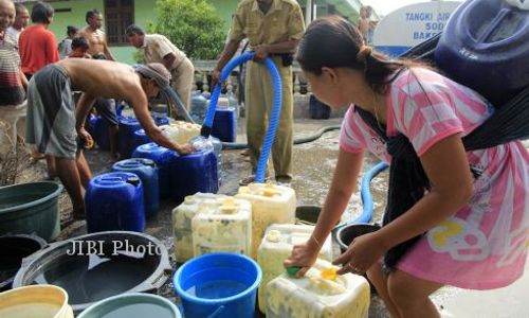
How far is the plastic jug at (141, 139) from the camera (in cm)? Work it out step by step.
Endpoints: (131, 148), (151, 140)
Actual span ~ 24.5 cm
Apparent span = sqrt((151 - 131)**2 + (148 - 140)**2) = 22 px
Focal length ~ 410 px
Depth = focal length * actual span / apparent span = 410 * 24.5 / 22 = 456.6 cm
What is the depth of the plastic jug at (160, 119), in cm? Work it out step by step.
Endpoints: (152, 118), (169, 118)
Actual span ~ 20.8 cm
Apparent span = 169 - 152 = 17 px
Depth = focal length * actual span / apparent span = 410 * 20.8 / 17 = 501.6 cm
